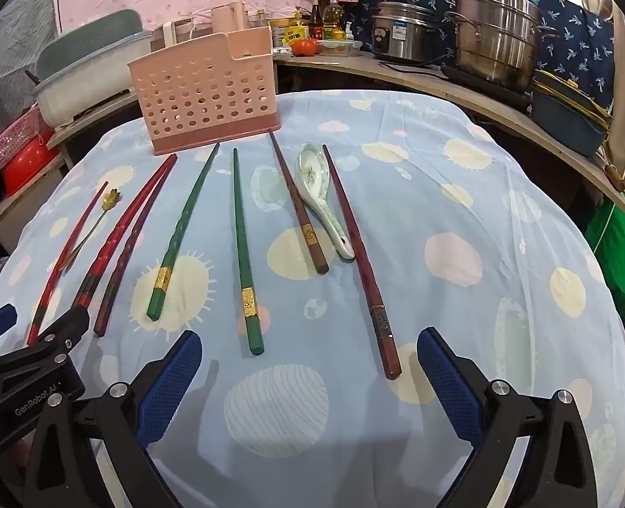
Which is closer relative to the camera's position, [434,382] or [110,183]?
[434,382]

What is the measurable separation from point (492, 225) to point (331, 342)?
0.166 m

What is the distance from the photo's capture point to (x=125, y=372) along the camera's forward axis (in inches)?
4.57

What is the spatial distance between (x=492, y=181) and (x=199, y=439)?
1.059 ft

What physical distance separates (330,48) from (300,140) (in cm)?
81.6

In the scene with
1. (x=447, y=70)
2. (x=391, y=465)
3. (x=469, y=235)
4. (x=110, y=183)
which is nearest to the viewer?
(x=391, y=465)

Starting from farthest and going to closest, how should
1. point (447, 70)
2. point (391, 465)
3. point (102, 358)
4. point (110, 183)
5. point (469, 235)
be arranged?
1. point (447, 70)
2. point (110, 183)
3. point (469, 235)
4. point (102, 358)
5. point (391, 465)

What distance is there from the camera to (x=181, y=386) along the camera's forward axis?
0.281 feet

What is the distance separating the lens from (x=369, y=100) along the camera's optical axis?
0.371m

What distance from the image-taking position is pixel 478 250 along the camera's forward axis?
169mm

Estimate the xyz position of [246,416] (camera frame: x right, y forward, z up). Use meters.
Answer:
(-0.031, 0.106, -0.076)

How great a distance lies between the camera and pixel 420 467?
0.084 m

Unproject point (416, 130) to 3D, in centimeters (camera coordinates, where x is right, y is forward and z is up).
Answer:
(13.7, 30.5, 16.3)

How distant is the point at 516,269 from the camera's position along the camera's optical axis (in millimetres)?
154

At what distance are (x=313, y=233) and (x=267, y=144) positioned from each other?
165 millimetres

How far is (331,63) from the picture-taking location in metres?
0.655

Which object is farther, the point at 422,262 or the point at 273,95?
the point at 273,95

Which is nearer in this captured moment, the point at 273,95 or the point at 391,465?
the point at 391,465

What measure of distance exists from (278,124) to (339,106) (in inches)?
3.91

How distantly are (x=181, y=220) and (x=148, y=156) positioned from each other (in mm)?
205

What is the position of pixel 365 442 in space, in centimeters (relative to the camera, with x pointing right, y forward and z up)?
(2.4, 9.5, -8.4)

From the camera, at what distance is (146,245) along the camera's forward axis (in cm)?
18.7

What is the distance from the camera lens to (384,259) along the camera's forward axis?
0.168 meters
